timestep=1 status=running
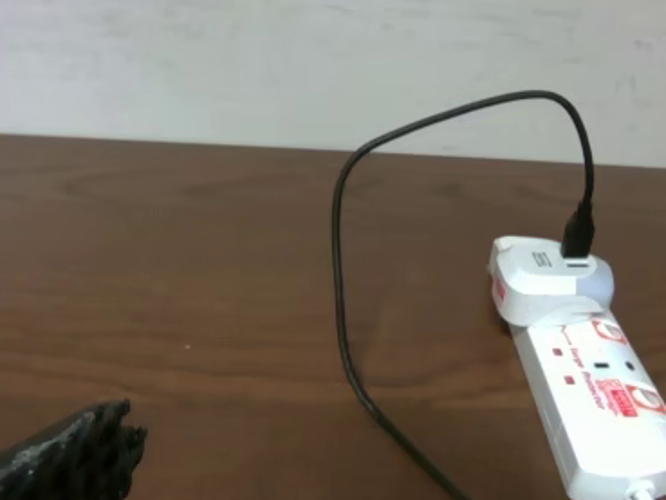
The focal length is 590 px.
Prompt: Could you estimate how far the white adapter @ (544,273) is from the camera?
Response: 13 inches.

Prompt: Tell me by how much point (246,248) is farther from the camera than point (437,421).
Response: 6 inches.

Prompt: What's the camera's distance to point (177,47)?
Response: 23 inches.

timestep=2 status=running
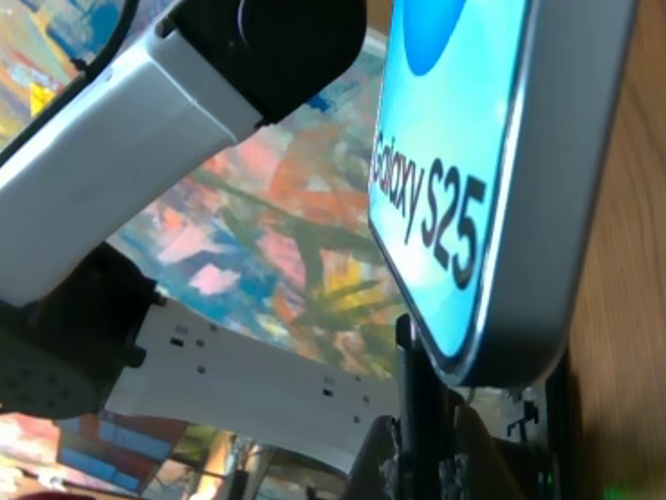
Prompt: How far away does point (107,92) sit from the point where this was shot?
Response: 10 inches.

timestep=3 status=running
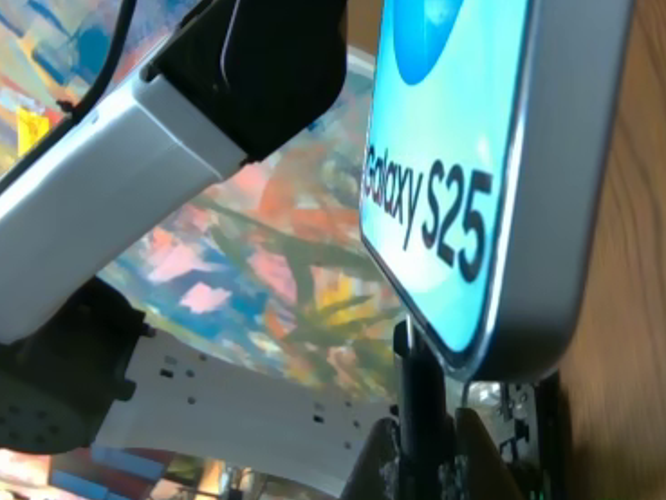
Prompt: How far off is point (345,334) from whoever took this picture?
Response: 56 inches.

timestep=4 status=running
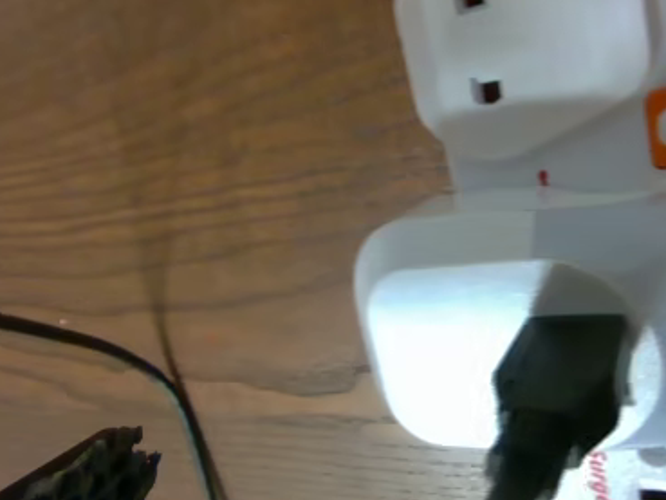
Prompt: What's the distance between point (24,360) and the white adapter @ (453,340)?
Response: 10 inches.

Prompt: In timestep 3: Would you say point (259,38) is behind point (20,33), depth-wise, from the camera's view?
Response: No.

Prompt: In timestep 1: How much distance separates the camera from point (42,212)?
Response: 20 inches.

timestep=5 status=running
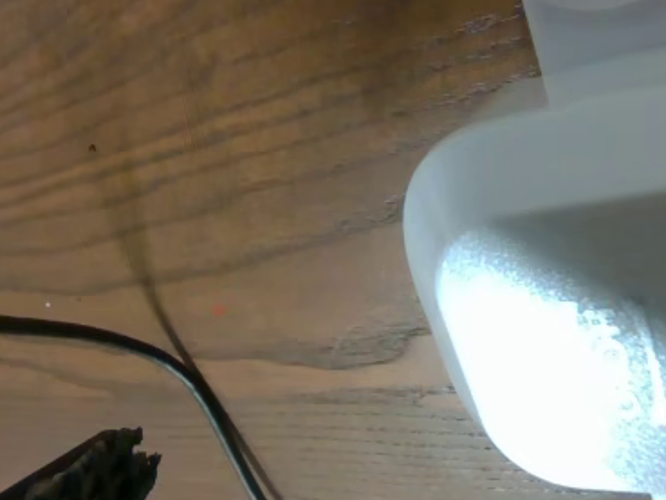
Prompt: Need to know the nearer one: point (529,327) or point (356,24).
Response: Point (529,327).

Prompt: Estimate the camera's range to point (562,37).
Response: 3 inches.

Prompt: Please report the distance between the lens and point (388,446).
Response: 7 inches.

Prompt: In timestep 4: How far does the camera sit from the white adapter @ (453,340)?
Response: 4 inches.

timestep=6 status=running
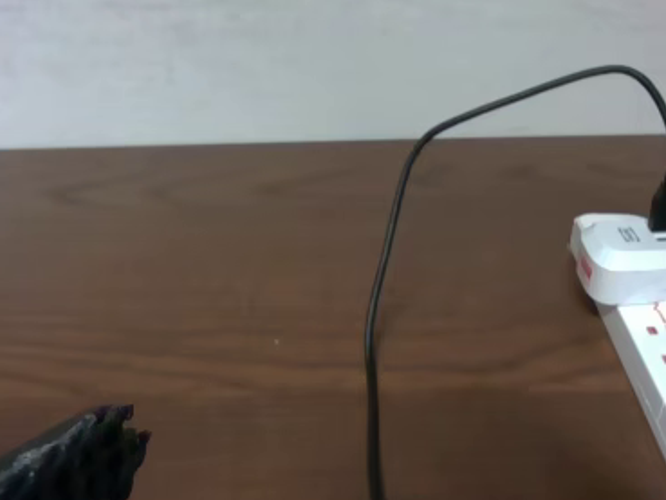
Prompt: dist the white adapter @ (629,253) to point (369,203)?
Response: 9 inches.

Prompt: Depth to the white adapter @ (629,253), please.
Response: 12 inches.

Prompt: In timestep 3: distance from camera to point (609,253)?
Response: 20 inches.

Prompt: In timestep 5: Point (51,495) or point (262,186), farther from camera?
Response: Point (262,186).

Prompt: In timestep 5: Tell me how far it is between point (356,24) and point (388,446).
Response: 5 inches.

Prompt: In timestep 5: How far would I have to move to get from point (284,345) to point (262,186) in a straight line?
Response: 2 inches.

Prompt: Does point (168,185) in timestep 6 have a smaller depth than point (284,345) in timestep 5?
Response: No.

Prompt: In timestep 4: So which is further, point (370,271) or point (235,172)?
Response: Point (235,172).

